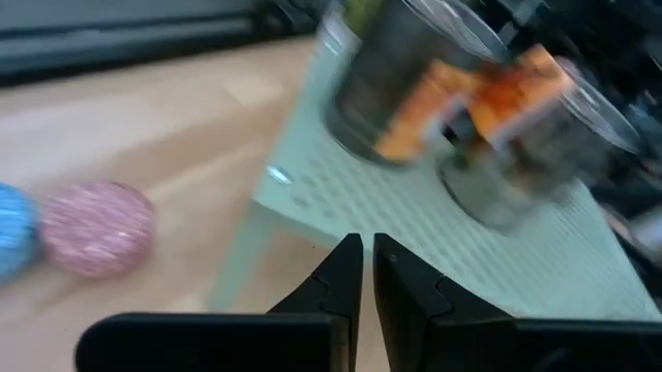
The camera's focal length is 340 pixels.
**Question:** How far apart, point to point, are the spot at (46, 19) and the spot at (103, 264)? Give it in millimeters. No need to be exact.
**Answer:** Around 314 millimeters

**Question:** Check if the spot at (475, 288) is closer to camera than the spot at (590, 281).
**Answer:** Yes

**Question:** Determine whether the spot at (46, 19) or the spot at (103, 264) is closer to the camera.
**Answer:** The spot at (103, 264)

